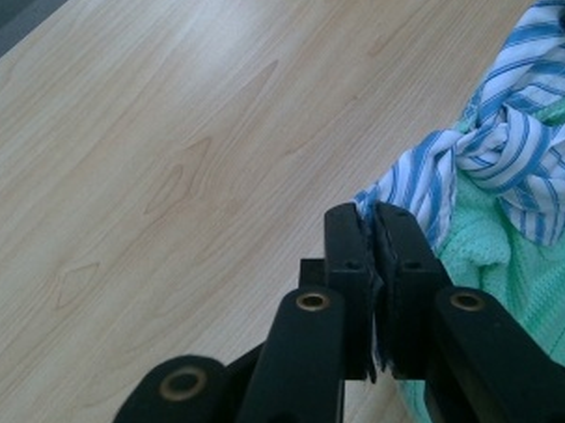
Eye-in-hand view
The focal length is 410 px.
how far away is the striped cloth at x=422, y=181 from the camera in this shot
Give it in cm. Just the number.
9.2
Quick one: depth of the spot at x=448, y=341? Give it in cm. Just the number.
6.1
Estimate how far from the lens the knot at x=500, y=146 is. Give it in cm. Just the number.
9.4
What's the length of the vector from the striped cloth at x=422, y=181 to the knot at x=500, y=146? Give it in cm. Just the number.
2.3
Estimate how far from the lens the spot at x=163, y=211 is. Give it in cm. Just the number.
24.7
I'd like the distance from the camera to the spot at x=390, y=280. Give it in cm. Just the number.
7.7
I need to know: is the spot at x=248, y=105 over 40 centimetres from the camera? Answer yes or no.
No
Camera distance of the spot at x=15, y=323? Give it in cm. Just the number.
23.5
